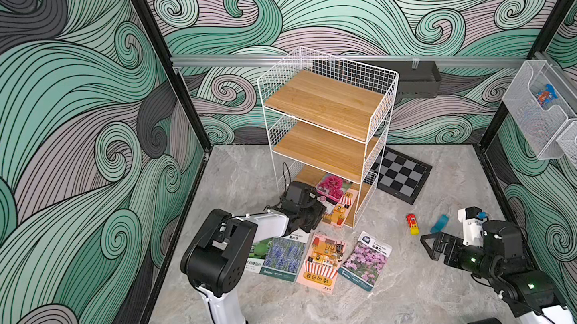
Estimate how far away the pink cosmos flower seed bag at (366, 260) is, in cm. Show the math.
True size ~ 11.8 cm
Opposite edges: (349, 251), (383, 270)
Apparent size = sqrt((383 - 349)**2 + (270 - 251)**2) = 39 px
Focal length ~ 290 px
Distance = focal length * true size / apparent size = 290 * 11.8 / 39 = 87.7 cm
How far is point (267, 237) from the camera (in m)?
0.644
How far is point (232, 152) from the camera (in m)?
1.219
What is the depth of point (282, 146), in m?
0.893
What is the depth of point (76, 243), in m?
0.640
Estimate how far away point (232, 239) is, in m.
0.512
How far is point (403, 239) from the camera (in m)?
0.963
